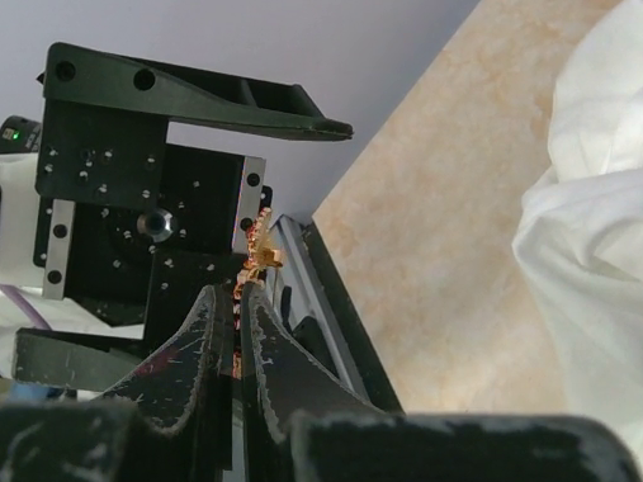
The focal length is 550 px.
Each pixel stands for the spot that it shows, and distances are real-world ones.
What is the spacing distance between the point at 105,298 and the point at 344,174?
0.593 meters

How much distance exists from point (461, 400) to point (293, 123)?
351mm

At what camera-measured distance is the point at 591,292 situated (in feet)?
0.807

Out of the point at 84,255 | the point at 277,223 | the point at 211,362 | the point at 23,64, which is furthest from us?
the point at 277,223

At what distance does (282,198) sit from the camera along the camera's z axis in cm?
79.6

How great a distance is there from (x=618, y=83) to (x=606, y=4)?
129 mm

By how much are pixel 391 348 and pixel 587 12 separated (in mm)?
353

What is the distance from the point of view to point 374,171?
675mm

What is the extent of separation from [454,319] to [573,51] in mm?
240

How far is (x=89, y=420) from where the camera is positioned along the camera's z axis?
1.26 inches

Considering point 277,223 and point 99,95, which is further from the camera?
point 277,223

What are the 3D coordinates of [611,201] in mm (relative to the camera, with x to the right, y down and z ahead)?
(115, -16, 233)

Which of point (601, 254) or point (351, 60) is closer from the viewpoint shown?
point (601, 254)

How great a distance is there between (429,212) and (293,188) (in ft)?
0.886

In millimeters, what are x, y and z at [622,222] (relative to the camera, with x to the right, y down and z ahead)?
(116, -7, 229)

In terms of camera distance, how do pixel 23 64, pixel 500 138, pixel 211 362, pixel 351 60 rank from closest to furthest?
pixel 211 362 < pixel 500 138 < pixel 23 64 < pixel 351 60

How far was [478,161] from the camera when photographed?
0.544 m

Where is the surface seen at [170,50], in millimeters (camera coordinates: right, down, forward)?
(-183, -231, 638)

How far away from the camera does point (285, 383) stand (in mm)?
82

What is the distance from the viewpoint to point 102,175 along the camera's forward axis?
210mm

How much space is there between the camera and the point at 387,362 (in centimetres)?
53.3

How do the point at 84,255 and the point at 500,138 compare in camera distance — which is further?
the point at 500,138

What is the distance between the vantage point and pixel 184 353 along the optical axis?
0.093m
